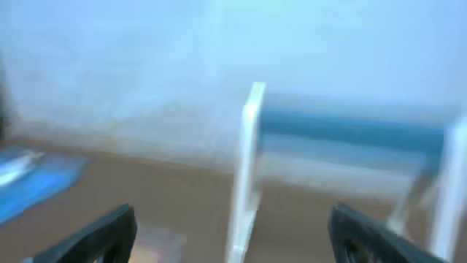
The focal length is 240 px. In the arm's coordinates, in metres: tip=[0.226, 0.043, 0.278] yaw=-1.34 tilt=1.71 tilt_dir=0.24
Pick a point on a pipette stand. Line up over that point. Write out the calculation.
Pipette stand: pixel (350, 135)
Going straight down, the gripper lands: below the picture
Offset right in the picture ≈ 0.172 m
Offset up in the picture ≈ 0.247 m
Picture right, in the arm's axes = (cos(yaw), sin(yaw)) = (cos(-1.34), sin(-1.34)) = (0.229, -0.973)
Picture up, in the arm's axes = (-sin(yaw), cos(yaw)) = (0.973, 0.229)
Move = offset right × picture right + offset up × picture up = 0.172 × (0.229, -0.973) + 0.247 × (0.973, 0.229) = (0.280, -0.111) m
Target = tip + move = (0.226, 0.043) + (0.280, -0.111) = (0.506, -0.068) m
Distance to move = √(0.280² + (-0.111)²) = 0.301 m
Lined up to begin with (within 0.02 m)? 0.301 ≥ 0.02, so no
